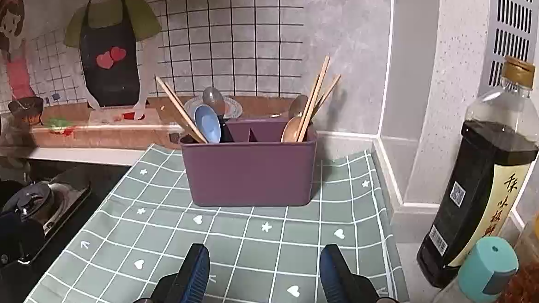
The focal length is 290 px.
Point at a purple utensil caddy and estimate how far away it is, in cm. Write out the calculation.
Position in the image: (251, 170)
Endpoints: (184, 161), (314, 161)
Span in pixels = 314 - 184 = 130 px
True span ≈ 17.7 cm
Distance = focal length · true span / span in pixels = 290 · 17.7 / 130 = 39.5 cm
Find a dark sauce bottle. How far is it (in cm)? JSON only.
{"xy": [502, 129], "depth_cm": 20.6}
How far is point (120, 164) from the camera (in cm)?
53.1
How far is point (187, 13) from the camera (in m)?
0.420
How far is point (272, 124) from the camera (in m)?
0.428
